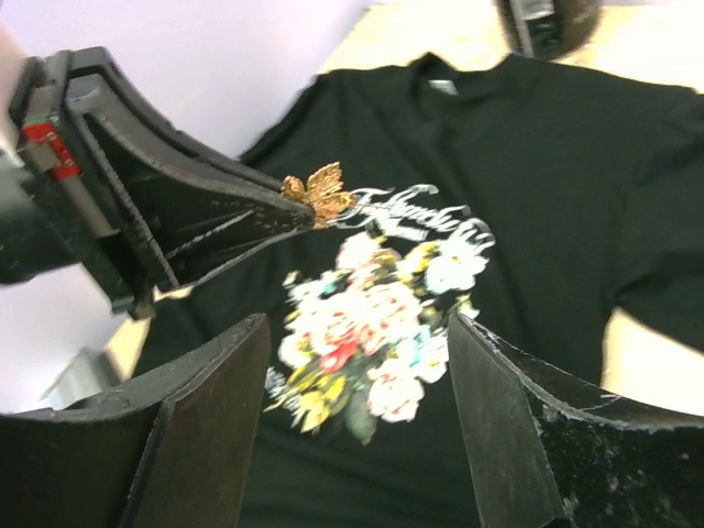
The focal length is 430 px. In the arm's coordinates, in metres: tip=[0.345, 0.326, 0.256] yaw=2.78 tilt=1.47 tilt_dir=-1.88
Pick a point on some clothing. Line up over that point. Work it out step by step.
Clothing: at (529, 191)
Going straight down, the gripper lands at: (507, 446)
Offset right in the image ≈ 0.063 m
Offset up in the image ≈ 0.221 m
Image right, in the arm's axes = (cos(yaw), sin(yaw)) = (cos(2.78), sin(2.78)) = (-0.935, 0.354)
Image up, in the arm's axes = (-sin(yaw), cos(yaw)) = (-0.354, -0.935)
Move = offset right · image right + offset up · image up = 0.063 · (-0.935, 0.354) + 0.221 · (-0.354, -0.935) = (-0.137, -0.184) m
New position = tip + move = (0.345, 0.326) + (-0.137, -0.184) = (0.208, 0.142) m
Distance to move = √((-0.137)² + (-0.184)²) = 0.229 m
Already lined up (within 0.02 m)? 0.229 ≥ 0.02, so no
